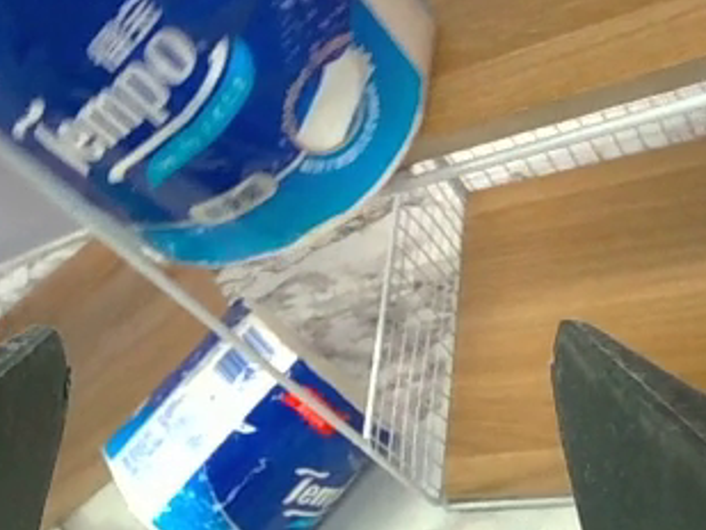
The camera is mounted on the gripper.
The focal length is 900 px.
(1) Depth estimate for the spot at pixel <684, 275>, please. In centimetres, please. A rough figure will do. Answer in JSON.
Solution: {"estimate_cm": 45}
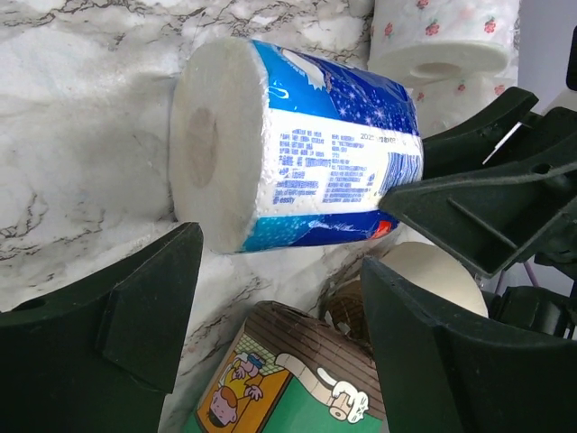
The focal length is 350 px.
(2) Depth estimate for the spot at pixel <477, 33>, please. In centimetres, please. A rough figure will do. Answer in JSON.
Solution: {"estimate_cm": 25}
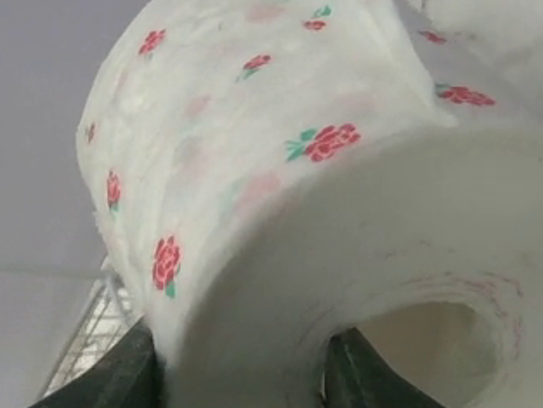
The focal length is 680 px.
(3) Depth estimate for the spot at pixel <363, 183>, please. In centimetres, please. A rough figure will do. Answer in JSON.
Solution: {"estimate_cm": 11}
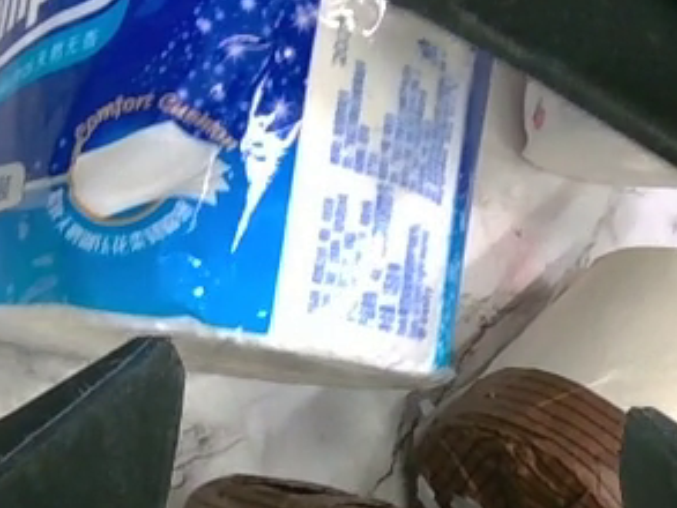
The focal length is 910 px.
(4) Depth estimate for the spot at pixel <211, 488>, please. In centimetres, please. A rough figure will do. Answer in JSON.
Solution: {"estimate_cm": 22}
